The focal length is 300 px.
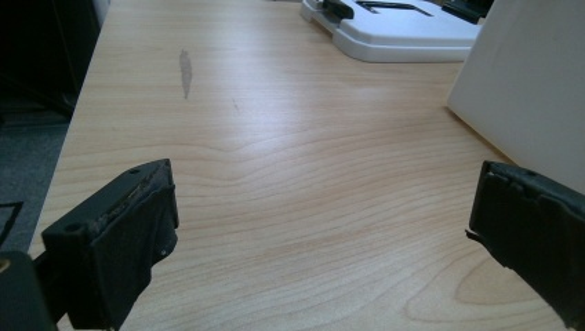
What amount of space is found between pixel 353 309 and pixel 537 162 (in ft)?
0.59

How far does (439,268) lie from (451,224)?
35mm

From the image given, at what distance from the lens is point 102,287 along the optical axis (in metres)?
0.06

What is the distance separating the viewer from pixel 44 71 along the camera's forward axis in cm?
119.9

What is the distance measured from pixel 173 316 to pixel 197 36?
301 mm

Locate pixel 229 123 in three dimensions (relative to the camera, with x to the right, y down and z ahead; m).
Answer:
(-0.044, -0.030, 0.211)

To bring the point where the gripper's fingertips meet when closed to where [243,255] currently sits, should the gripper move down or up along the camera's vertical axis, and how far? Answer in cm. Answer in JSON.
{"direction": "down", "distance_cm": 3.8}

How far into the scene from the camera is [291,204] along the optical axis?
6.36 inches

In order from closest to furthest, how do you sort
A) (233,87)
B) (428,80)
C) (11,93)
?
(233,87)
(428,80)
(11,93)

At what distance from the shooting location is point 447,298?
133mm

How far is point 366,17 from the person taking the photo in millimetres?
390

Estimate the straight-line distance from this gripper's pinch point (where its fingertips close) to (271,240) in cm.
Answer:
5.0

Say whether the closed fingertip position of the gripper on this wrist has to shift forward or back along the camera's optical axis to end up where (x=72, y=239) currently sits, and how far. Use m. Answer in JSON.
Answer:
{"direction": "back", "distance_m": 0.057}

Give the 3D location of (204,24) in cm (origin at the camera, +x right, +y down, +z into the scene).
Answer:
(-10.7, -17.3, 36.4)

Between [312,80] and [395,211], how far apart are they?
0.16m

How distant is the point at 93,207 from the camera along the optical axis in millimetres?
62

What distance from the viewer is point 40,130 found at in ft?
3.66

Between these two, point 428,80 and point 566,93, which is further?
point 428,80

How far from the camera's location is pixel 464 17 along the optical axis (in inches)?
20.69

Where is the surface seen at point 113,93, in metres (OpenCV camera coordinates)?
(-0.131, -0.054, 0.219)

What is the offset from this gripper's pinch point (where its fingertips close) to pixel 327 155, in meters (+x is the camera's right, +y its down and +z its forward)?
(0.013, -0.009, 0.089)

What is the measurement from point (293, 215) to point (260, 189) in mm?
25

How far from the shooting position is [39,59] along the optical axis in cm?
117.1

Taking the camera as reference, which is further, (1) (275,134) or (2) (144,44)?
(2) (144,44)

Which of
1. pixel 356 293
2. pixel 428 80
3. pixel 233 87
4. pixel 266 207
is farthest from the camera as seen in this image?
pixel 428 80

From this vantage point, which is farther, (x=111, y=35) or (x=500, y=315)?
(x=111, y=35)

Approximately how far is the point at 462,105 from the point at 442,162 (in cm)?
8.0
